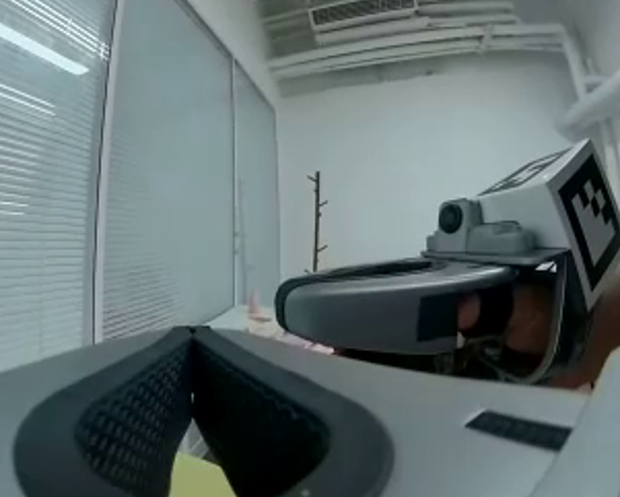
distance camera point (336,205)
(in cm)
Approximately 287.7 centimetres.
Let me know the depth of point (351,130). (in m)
Approximately 2.886 metres.
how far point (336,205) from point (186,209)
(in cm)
Approximately 179.6 centimetres.
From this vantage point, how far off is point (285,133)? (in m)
Approximately 2.909 metres.
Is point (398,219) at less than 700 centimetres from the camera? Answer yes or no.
Yes.
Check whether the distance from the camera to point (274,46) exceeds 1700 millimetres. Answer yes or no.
Yes.
